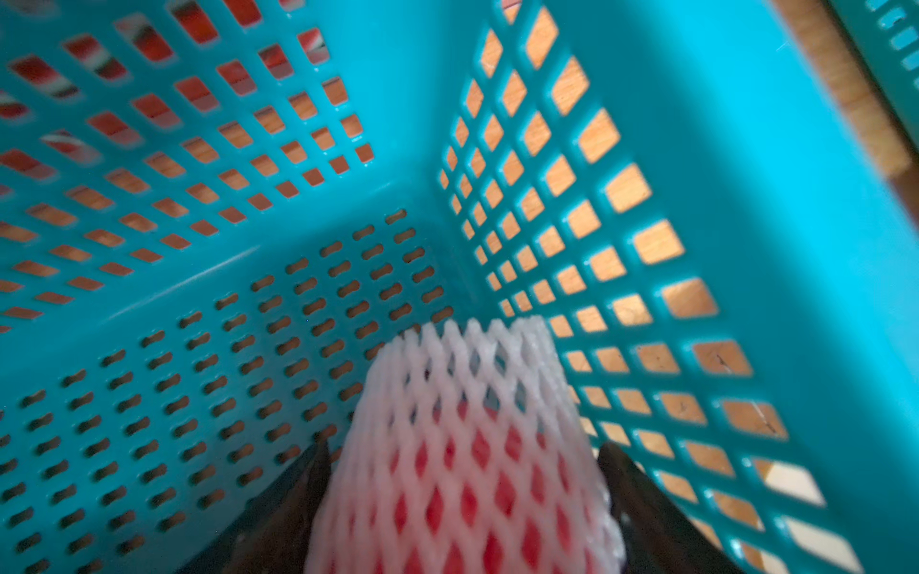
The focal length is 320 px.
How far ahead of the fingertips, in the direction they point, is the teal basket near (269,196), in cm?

5.7 centimetres

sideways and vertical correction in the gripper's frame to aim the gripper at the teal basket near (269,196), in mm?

Left by 73 millimetres, up by 59 millimetres

